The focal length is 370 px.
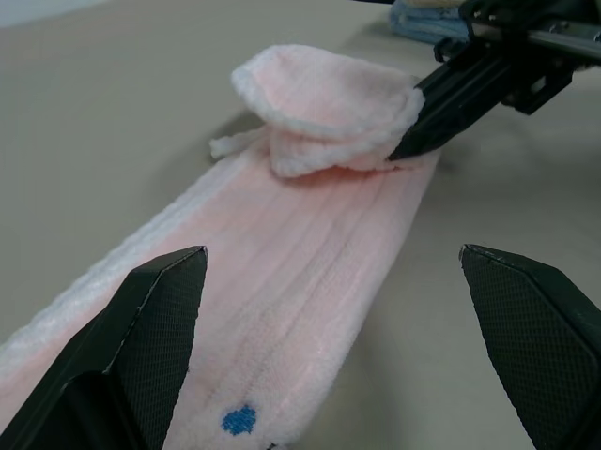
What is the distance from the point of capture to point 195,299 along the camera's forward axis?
0.310ft

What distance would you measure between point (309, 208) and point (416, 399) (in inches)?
3.99

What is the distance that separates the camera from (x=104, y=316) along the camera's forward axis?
0.065 metres

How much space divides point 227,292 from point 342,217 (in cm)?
6.8

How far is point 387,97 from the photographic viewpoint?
0.657 feet

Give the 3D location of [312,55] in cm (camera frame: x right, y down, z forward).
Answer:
(0.8, -11.3, 24.3)

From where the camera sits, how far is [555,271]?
0.076m

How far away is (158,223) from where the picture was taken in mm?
193

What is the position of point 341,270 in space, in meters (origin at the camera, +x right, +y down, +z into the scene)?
(0.017, 0.019, 0.160)

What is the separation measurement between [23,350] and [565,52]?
9.83 inches

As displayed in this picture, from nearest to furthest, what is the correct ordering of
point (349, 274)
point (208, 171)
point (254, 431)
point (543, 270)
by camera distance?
1. point (543, 270)
2. point (254, 431)
3. point (349, 274)
4. point (208, 171)

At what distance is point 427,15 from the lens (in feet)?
1.324

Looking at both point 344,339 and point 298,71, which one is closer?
point 344,339

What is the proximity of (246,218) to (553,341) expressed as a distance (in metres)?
0.143

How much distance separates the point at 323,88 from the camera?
0.224 metres

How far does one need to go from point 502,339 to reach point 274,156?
6.15 inches

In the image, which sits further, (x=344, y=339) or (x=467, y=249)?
(x=344, y=339)

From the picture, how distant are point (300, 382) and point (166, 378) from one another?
65mm

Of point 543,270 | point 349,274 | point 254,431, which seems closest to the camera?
point 543,270

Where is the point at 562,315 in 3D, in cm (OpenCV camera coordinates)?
(4.6, 1.6, 6.4)

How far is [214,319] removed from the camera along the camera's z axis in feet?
0.466

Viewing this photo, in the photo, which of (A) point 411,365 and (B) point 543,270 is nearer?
(B) point 543,270

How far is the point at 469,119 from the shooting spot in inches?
7.09
